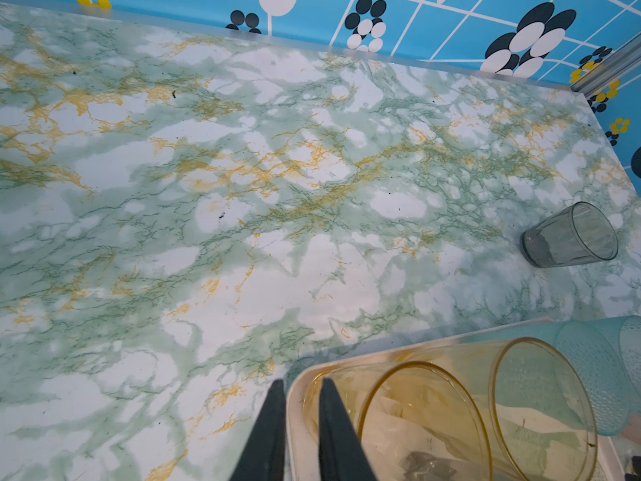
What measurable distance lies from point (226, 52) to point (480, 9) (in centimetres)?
43.1

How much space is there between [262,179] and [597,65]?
82.3 cm

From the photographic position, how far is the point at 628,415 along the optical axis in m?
0.261

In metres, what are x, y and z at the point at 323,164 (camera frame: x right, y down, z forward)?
(0.002, -0.095, 0.384)

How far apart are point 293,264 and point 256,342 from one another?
86 mm

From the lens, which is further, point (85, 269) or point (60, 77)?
point (60, 77)

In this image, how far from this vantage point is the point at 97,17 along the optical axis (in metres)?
0.334

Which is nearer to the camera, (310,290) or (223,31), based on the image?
(310,290)

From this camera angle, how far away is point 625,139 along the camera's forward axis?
2.209 ft

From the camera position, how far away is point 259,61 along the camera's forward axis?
0.401 metres

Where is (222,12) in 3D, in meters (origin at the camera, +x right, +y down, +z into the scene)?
(-0.144, -0.313, 0.404)

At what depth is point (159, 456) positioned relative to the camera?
235 millimetres

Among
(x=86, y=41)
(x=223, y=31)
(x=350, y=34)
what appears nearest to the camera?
(x=86, y=41)

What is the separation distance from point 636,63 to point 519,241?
1.711ft

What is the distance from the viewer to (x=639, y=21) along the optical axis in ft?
1.969

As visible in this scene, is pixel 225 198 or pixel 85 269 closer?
pixel 85 269

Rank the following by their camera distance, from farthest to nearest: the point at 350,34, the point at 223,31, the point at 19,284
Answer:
the point at 350,34, the point at 223,31, the point at 19,284

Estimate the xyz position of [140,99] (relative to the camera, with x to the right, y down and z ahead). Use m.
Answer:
(-0.212, -0.156, 0.320)

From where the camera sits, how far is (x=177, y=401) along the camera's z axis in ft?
0.822

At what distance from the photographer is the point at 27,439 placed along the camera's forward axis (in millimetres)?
208

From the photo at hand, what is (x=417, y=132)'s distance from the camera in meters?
0.466

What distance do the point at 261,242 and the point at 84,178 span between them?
0.189 metres

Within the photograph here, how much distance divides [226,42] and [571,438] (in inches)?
20.51
